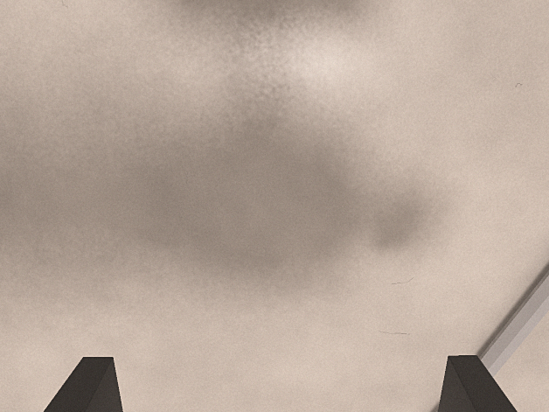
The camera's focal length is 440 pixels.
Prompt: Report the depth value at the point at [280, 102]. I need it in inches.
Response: Somewhere near 5.6 in.

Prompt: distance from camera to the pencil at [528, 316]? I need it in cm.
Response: Somewhere near 16.9 cm.

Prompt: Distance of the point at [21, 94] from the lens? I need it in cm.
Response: Estimated at 14.3 cm.

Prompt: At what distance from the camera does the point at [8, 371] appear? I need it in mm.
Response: That's 190 mm.

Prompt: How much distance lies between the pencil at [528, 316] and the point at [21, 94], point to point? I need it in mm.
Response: 200 mm

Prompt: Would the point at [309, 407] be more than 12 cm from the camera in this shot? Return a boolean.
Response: true

